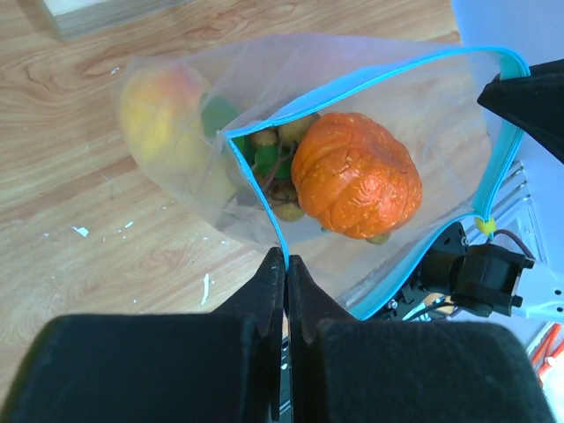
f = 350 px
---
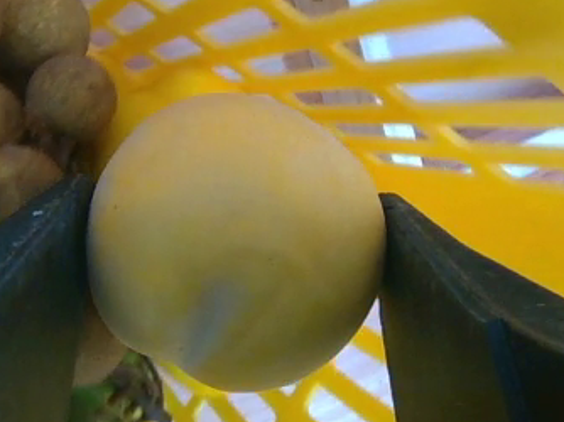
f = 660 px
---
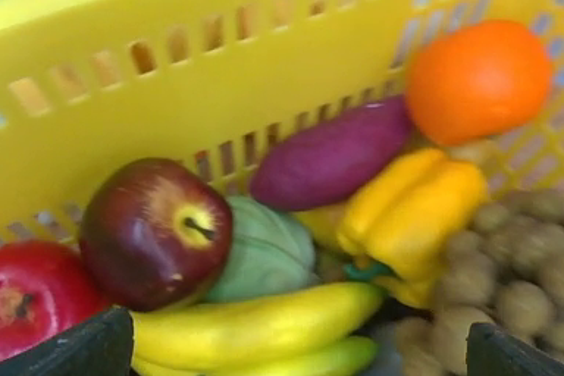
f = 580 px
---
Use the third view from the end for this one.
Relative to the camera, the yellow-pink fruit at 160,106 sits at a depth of 33.9 cm.
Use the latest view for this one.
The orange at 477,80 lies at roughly 28.9 cm from the camera.
